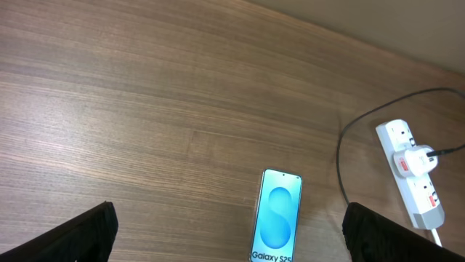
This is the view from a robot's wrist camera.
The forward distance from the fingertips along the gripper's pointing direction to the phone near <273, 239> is 18.7 cm.
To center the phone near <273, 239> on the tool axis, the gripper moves 6.4 cm right and 24.4 cm down.
